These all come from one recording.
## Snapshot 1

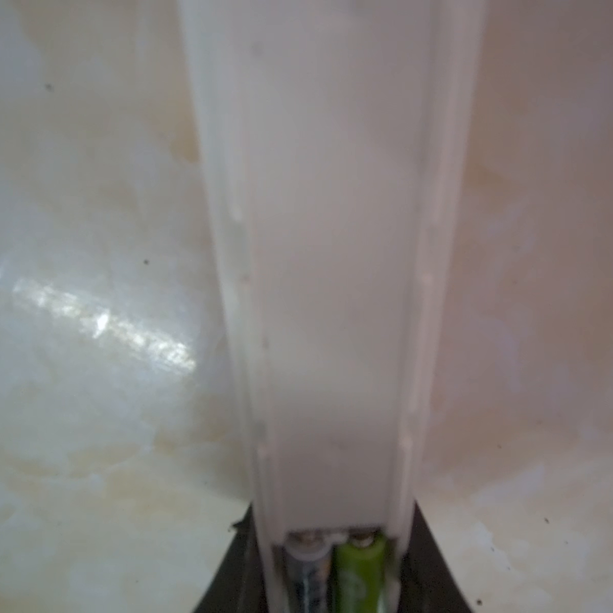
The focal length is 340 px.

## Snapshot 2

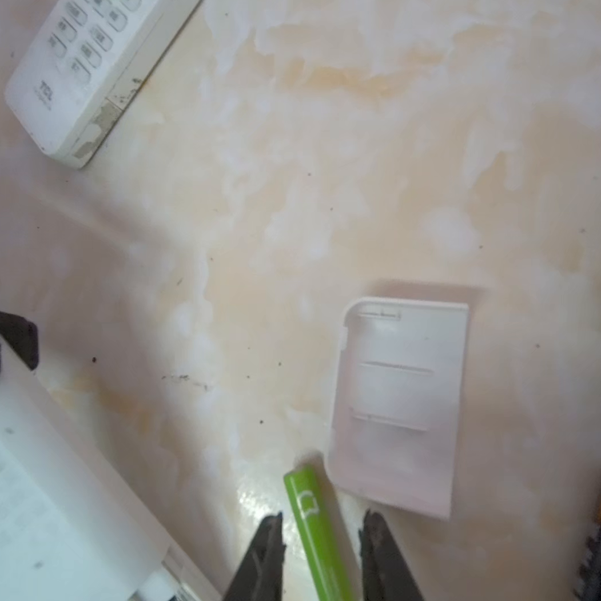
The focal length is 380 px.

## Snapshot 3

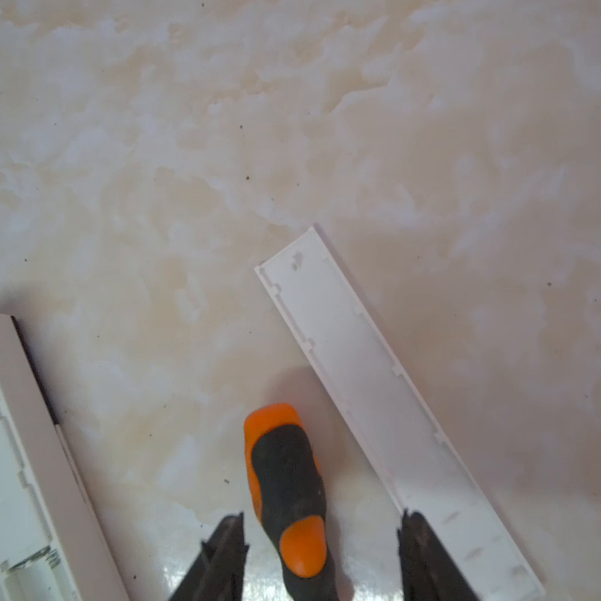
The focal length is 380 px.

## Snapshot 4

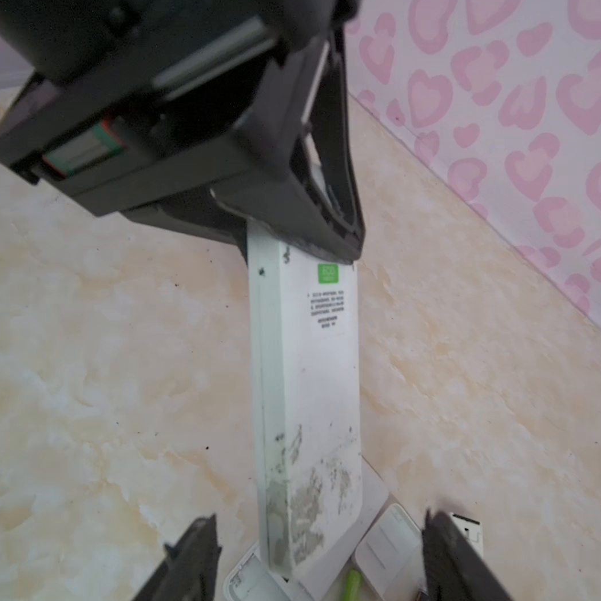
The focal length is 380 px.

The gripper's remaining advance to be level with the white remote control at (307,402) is 0.05m.
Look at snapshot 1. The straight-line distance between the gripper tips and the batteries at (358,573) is 0.03m.
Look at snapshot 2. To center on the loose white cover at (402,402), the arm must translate right.
